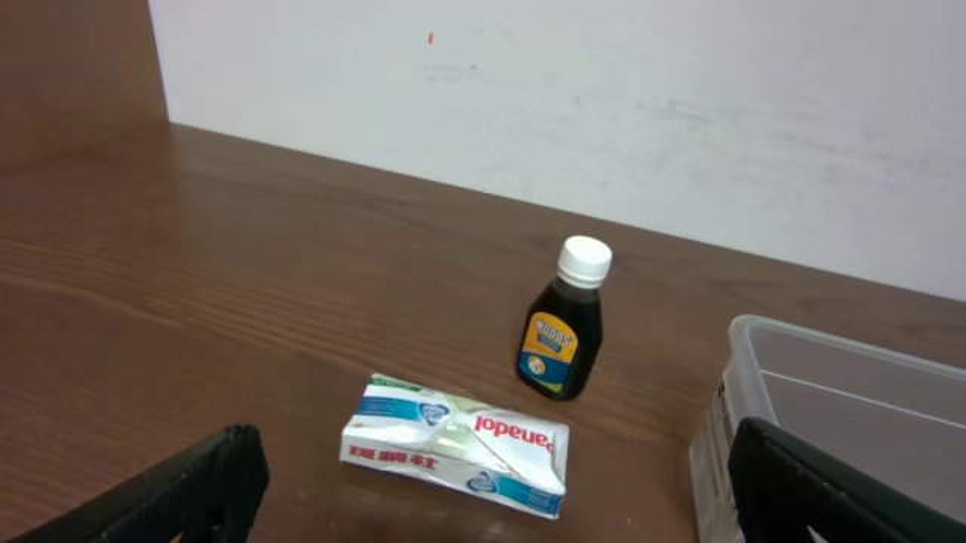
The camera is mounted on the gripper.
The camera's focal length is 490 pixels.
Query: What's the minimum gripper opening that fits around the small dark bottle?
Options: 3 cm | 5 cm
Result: 5 cm
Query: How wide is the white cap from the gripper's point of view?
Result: 3 cm
